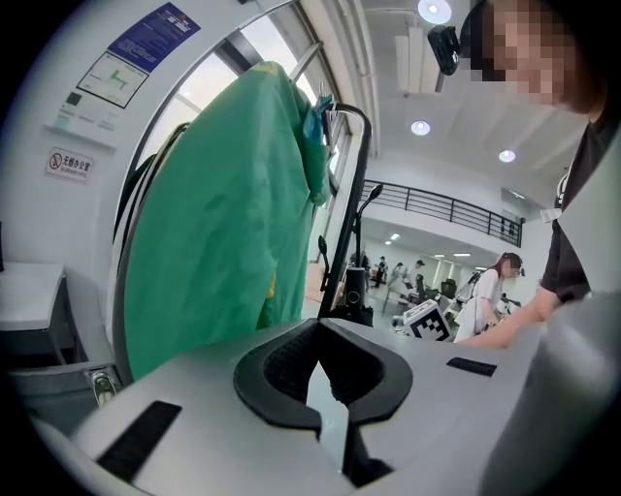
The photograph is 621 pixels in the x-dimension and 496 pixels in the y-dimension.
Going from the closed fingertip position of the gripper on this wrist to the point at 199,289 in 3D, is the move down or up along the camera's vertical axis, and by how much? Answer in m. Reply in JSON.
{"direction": "up", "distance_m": 0.028}

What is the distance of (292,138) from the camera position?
6.40 inches

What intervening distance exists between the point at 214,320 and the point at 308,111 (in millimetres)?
328

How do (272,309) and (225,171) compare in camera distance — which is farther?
(272,309)

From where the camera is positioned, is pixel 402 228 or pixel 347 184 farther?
pixel 402 228

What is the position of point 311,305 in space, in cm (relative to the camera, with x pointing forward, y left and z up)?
(253.8, 1.7, -106.0)

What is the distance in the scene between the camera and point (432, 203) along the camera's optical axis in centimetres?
352.3

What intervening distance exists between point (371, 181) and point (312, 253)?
3.078 meters

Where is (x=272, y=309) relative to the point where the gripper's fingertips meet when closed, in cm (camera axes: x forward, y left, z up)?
(10.1, 7.1, -4.3)

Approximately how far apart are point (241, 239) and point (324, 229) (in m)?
3.477

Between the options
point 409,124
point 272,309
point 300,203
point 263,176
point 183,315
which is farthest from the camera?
point 409,124

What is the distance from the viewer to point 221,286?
3.33 inches

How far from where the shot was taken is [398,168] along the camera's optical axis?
12.990 ft

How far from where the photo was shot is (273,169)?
0.125 meters

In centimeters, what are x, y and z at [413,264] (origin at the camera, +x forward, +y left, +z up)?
(438.9, -342.4, -60.6)

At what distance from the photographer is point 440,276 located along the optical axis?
4.119 m

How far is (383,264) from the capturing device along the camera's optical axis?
14.965 feet

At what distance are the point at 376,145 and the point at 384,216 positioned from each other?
2371mm

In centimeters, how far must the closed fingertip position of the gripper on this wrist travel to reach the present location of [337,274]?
18.0

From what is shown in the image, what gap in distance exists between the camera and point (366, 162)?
286mm

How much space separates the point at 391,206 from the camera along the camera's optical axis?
3991 millimetres

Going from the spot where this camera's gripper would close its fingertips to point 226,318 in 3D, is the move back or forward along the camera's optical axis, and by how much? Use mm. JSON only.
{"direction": "back", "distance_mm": 24}

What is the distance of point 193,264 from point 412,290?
15.284ft

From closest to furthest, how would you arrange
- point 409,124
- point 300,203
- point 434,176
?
point 300,203 < point 409,124 < point 434,176

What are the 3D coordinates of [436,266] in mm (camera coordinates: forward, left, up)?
(4171, -4258, -684)

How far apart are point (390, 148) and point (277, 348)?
19.281ft

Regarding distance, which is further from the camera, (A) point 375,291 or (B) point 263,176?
(A) point 375,291
